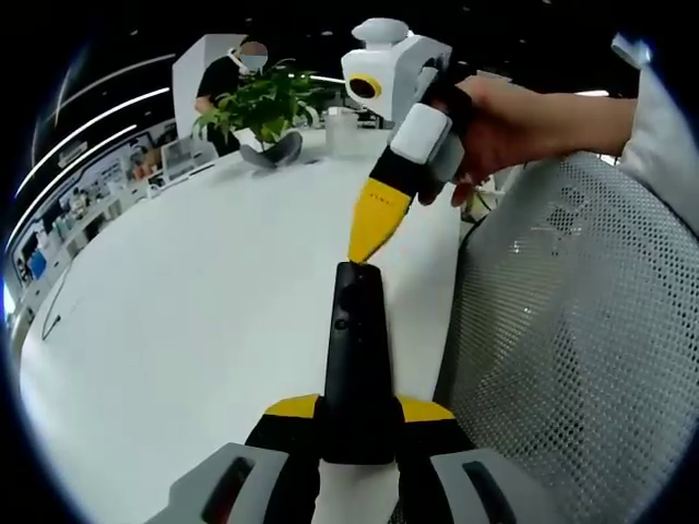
Roughly how far is the black remote control at pixel <356, 360> from the white worktop at pixel <197, 317> in the actual scene? Don't use digits.
Answer: Fifteen centimetres
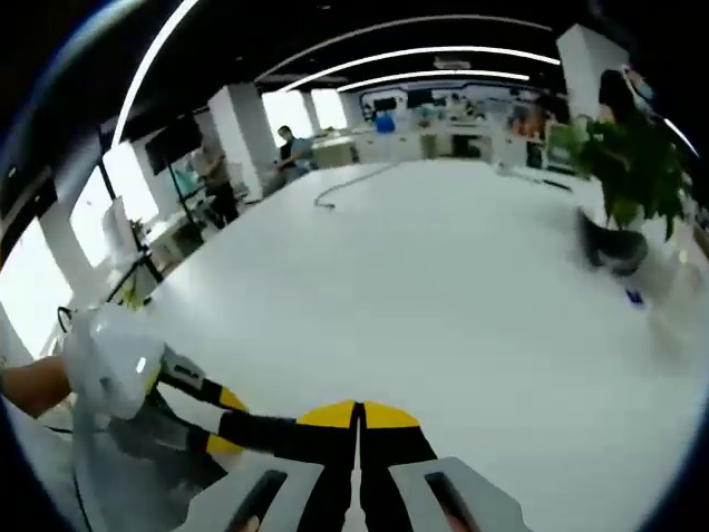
Roughly how far is point <209, 249> from point <472, 202> in the actual scene? Don't use digits.
Answer: Eighty-one centimetres
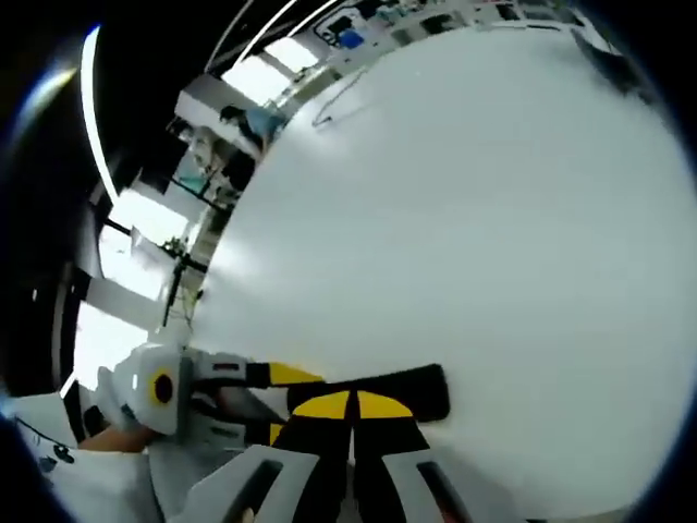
Roughly how far is point <243, 363> from the remote control at pixel <408, 394> in the actual scene? Don't use digits.
Answer: Thirteen centimetres
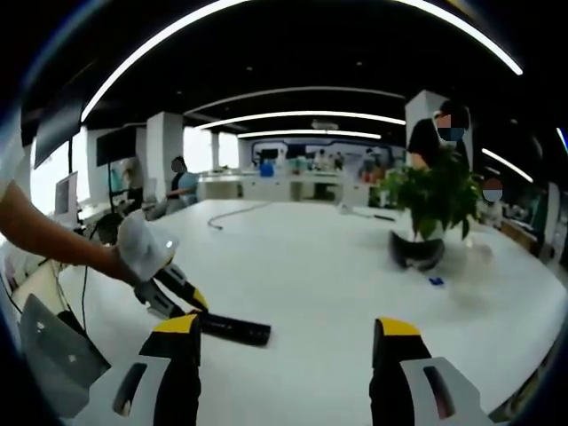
Roughly how far is the potted plant at pixel <431, 209> from point <277, 146> in the actual scene? Don't use digits.
Answer: Five hundred forty-five centimetres
